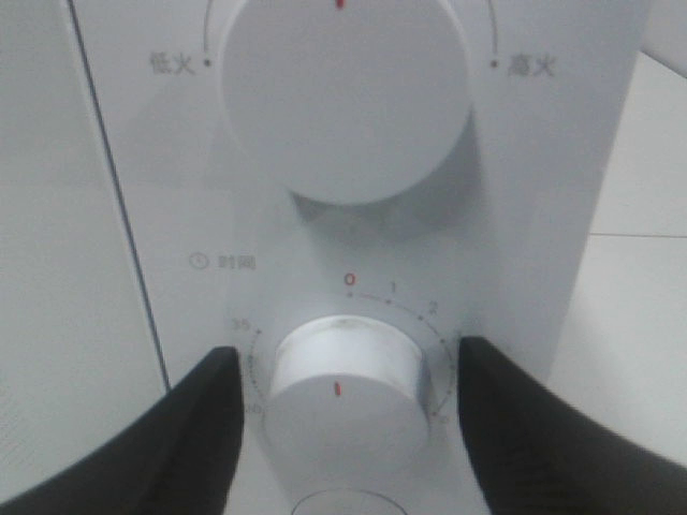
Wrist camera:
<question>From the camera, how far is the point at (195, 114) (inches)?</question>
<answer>3.8 inches</answer>
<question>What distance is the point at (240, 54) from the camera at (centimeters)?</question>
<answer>7.4 centimeters</answer>
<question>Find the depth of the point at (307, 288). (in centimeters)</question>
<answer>11.5 centimeters</answer>
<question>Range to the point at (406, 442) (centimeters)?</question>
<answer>11.4 centimeters</answer>
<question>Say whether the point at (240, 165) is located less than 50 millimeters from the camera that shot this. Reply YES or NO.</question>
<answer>NO</answer>
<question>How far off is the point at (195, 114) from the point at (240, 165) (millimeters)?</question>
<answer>12 millimeters</answer>
